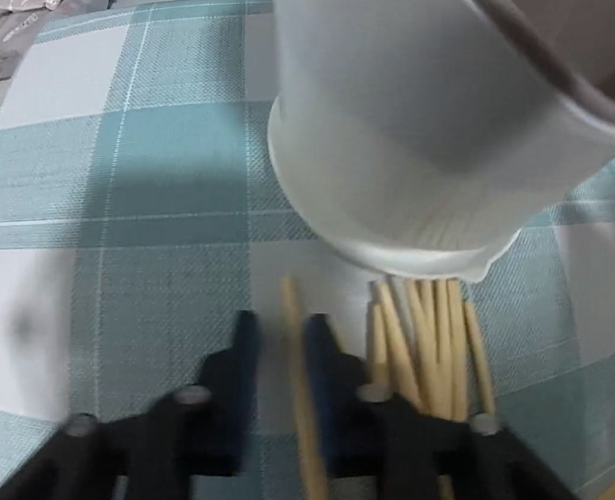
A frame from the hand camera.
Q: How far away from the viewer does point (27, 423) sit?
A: 0.100 metres
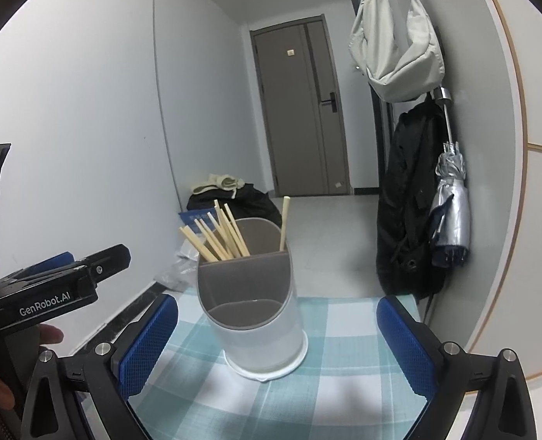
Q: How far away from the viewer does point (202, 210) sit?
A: 1.346 metres
